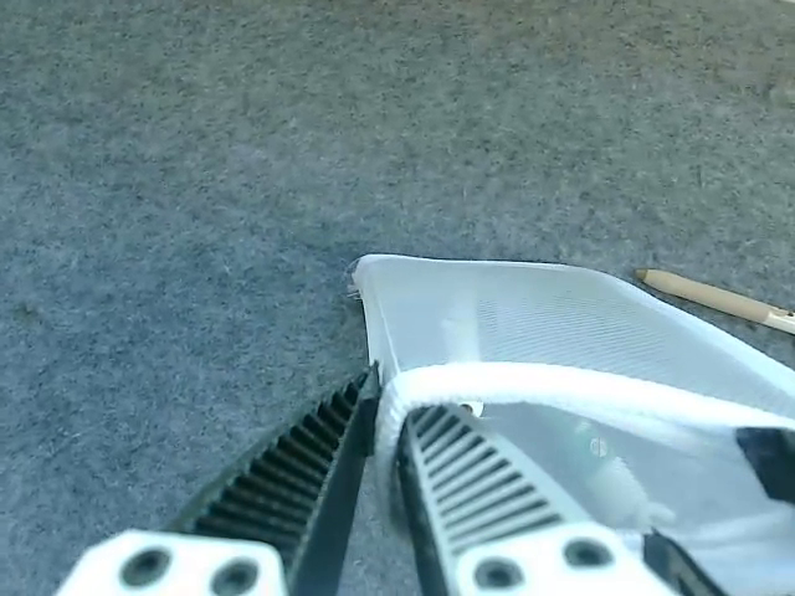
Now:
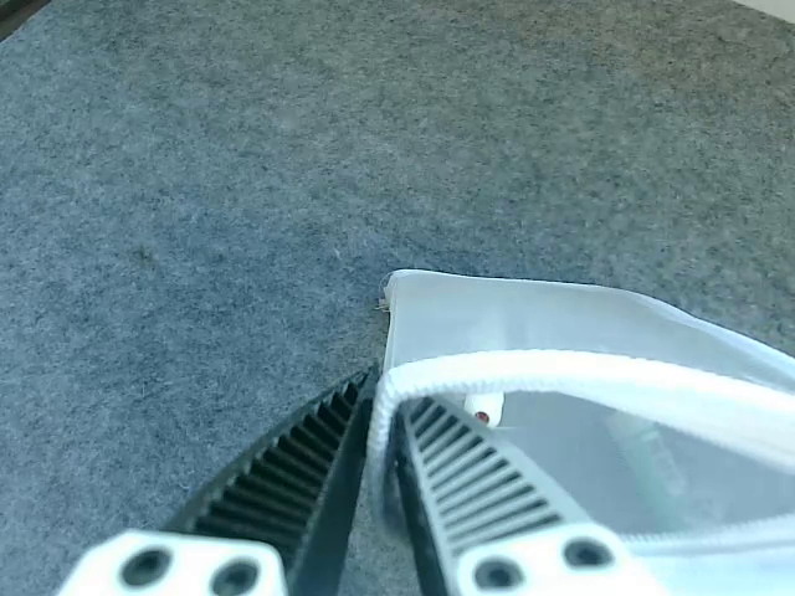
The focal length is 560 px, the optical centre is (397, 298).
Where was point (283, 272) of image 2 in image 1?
[177, 298]
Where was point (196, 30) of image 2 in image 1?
[42, 69]
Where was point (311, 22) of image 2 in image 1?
[162, 42]
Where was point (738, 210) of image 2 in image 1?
[603, 154]
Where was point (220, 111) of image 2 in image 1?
[82, 148]
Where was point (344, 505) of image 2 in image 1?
on the gripper
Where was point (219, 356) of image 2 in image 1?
[125, 397]
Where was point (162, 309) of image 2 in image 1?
[57, 362]
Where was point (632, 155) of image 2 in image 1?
[498, 120]
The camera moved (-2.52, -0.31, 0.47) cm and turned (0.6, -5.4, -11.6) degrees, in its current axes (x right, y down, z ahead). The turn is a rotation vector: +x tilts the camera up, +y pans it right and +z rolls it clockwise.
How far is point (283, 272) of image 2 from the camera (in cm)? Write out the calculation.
In image 1: (177, 298)
Lens distortion: small
Corrected for the turn = (177, 298) rotated by (-0.6, 5.4, 11.6) degrees = (239, 266)
Disparity in x = 239 - 283 = -44 px
Pixels from centre = 239 - 397 = -158 px
Depth = (focal length · move right - pixels from centre · move ahead) / disparity = (560 · (-2.52) - (-158) · 0.47) / (-44) = (-1411.2 - (-74.26)) / (-44) = -1336.94 / (-44) = 30.4 cm
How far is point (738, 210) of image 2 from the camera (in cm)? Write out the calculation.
In image 1: (603, 154)
Lens distortion: small
Corrected for the turn = (603, 154) rotated by (-0.6, 5.4, 11.6) degrees = (690, 206)
Disparity in x = 690 - 738 = -48 px
Pixels from centre = 690 - 397 = 293 px
Depth = (focal length · move right - pixels from centre · move ahead) / disparity = (560 · (-2.52) - 293 · 0.47) / (-48) = (-1411.2 - 137.71) / (-48) = -1548.91 / (-48) = 32.3 cm
